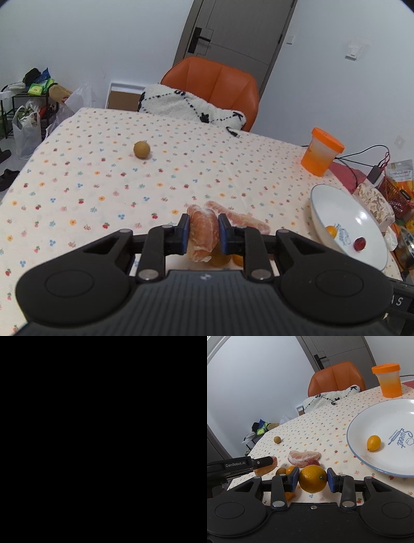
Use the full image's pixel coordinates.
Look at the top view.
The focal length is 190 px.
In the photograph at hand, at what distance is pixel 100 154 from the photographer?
26.3 cm

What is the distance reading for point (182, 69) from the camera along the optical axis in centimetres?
82.2

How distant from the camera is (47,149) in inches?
8.97

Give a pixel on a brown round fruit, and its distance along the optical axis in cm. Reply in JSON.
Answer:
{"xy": [141, 149], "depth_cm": 28.0}

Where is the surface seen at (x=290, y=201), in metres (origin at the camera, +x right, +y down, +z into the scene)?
(0.148, 0.050, 0.314)

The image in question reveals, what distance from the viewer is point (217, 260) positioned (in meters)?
0.17

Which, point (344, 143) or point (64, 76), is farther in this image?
point (64, 76)

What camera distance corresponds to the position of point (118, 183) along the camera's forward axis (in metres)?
0.23

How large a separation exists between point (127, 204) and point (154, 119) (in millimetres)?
273

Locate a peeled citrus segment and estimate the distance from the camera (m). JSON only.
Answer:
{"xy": [203, 233], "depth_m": 0.125}

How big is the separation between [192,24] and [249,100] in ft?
3.22

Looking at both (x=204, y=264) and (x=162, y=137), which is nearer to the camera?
(x=204, y=264)

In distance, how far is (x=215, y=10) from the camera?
115.5 cm

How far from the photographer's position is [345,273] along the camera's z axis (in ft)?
0.15

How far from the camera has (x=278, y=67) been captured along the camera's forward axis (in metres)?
1.49

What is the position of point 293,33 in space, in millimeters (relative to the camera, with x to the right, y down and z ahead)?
(786, -1240, 1247)

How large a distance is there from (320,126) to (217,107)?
2.351ft

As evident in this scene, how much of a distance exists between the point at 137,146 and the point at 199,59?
0.79 meters

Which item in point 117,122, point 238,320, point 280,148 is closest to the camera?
point 238,320

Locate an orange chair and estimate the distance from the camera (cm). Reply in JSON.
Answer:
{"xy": [220, 82], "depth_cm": 87.4}
